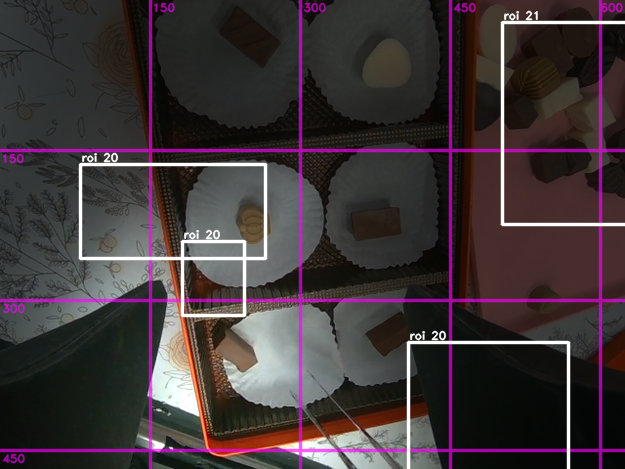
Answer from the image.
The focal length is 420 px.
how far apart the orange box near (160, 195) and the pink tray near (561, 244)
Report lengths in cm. 33.8 cm
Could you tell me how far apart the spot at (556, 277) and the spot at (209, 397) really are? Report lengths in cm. 31.8 cm
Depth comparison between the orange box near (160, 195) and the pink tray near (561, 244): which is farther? the pink tray
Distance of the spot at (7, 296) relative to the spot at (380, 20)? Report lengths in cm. 32.4 cm
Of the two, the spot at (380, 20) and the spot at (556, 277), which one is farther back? the spot at (556, 277)
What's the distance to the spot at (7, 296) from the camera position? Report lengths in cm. 29.0 cm
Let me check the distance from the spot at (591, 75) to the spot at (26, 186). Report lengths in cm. 41.3 cm
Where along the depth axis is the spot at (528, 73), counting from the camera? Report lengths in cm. 30.6 cm
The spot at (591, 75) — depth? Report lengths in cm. 32.1 cm
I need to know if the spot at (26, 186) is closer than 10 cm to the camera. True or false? false
